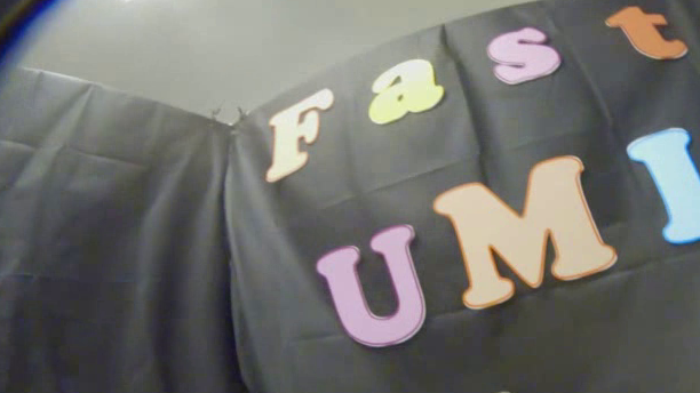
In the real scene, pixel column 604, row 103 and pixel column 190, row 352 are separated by 52in, point to point.
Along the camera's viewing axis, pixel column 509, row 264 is 29in out.
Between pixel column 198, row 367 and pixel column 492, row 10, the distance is 60in.
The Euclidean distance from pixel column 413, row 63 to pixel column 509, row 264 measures 30in.
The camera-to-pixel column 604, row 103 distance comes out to 29in.
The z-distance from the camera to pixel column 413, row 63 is 43in.
